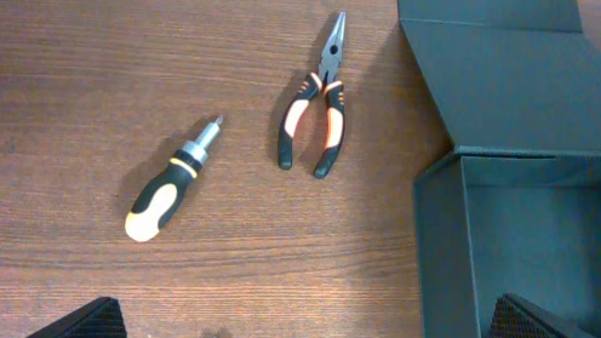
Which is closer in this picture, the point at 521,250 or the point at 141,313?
the point at 141,313

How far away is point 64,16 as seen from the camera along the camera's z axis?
0.360 metres

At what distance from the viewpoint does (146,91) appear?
1.141ft

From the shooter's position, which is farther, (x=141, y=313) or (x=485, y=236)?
(x=485, y=236)

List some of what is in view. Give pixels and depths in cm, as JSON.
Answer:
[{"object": "black-and-yellow screwdriver", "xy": [170, 184], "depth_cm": 29.8}]

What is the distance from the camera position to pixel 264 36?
374 mm

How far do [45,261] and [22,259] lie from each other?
1.7cm

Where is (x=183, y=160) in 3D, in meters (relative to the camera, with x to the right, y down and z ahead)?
(-0.091, -0.006, 0.309)

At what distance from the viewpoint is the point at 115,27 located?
36.2 centimetres

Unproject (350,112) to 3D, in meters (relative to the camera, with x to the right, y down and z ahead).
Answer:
(0.046, -0.052, 0.361)

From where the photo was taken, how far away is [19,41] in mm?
349

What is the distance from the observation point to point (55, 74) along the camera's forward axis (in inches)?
13.55

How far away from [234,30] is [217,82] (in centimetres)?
5.6

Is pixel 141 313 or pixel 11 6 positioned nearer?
pixel 141 313

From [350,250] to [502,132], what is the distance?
5.84 inches

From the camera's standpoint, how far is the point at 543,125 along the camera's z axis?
0.297 metres

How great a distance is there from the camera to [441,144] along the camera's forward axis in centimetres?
36.1

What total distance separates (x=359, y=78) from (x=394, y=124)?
0.055 m
